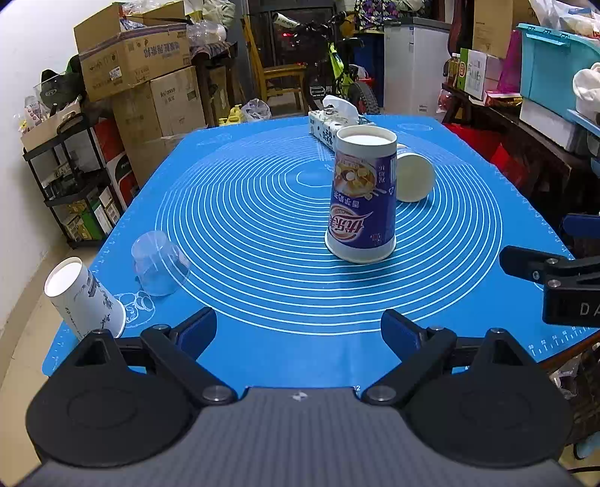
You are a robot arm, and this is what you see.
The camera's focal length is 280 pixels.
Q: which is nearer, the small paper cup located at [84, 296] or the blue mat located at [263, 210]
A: small paper cup
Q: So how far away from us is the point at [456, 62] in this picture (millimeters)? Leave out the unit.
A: 953
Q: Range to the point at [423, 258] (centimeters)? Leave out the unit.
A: 28.1
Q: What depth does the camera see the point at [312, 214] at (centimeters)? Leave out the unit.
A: 35.3
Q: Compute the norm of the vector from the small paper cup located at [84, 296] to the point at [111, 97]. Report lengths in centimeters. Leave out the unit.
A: 108.0
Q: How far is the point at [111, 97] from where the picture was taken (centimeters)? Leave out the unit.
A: 82.8
